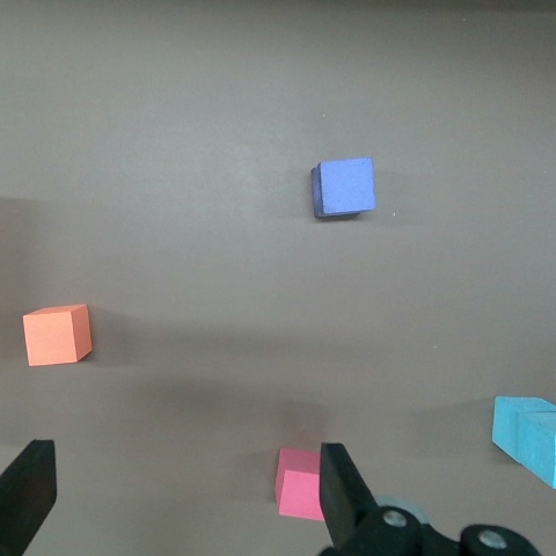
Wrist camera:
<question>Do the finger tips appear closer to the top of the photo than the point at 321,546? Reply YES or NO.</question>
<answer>YES.</answer>
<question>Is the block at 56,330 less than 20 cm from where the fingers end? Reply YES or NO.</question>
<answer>NO.</answer>
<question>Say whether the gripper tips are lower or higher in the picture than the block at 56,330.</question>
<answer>Lower.</answer>
